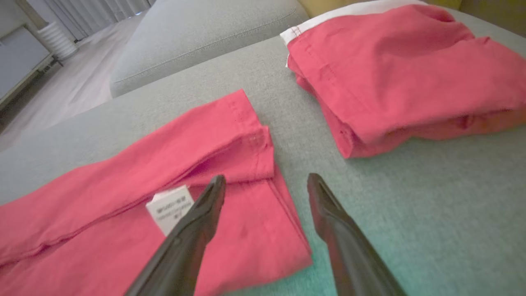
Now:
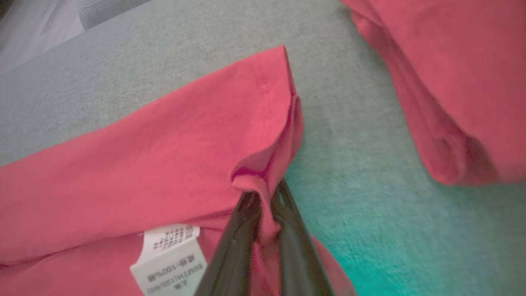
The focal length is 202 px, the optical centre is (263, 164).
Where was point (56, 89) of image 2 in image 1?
[97, 133]
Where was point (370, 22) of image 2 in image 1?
[300, 76]
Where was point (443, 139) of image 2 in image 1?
[343, 132]
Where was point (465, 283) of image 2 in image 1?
[374, 220]
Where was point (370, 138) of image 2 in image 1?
[308, 141]
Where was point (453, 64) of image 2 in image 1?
[338, 91]
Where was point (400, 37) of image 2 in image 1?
[312, 81]
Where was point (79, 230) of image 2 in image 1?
[111, 212]
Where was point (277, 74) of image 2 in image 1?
[247, 107]
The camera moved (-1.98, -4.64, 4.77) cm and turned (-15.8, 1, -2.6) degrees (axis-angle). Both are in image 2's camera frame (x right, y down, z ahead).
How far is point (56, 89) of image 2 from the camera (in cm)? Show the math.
Match in image 1: (97, 133)
Lens distortion: too large to triangulate
Depth by eye: about 18.0 cm
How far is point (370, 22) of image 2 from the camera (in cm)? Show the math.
Match in image 1: (300, 76)
Lens distortion: small
Without the rotation = (300, 76) rotated by (15.8, -1, 2.6) degrees = (309, 1)
Parallax in x = 309 - 370 = -61 px
Pixels from centre = 309 - 263 = 46 px
Depth = (focal length * move right - pixels from centre * move ahead) / parallax = (202 * (-1.98) - 46 * 4.77) / (-61) = (-399.96 - 219.42) / (-61) = -619.38 / (-61) = 10.2 cm
